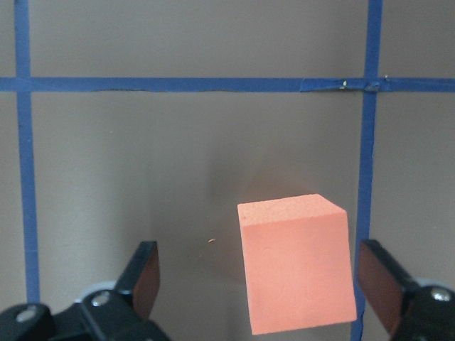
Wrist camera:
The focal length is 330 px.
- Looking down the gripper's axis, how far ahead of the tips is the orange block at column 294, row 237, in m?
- 0.023 m.
